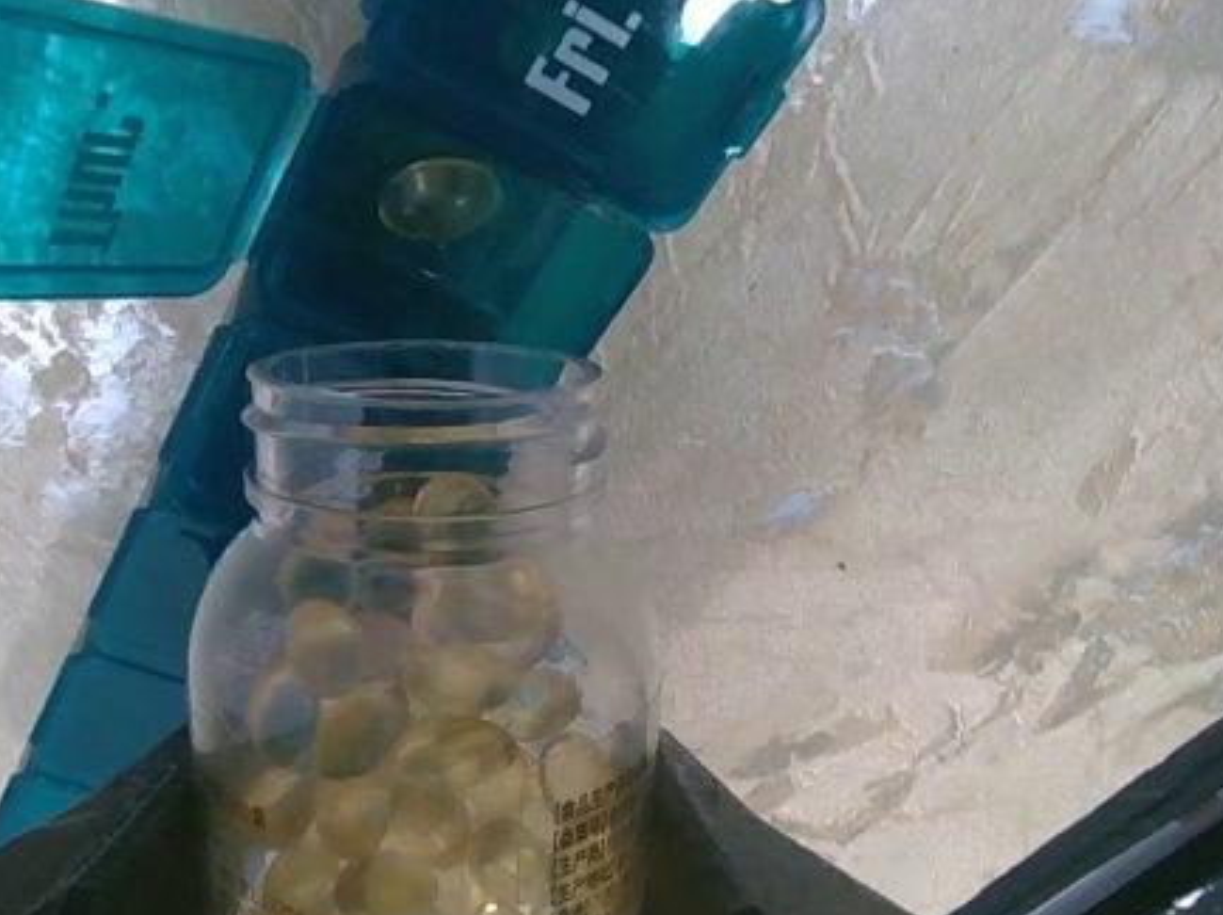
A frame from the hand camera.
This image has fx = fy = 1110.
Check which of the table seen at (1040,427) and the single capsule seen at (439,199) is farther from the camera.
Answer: the table
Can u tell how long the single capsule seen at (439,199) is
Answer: 13 millimeters
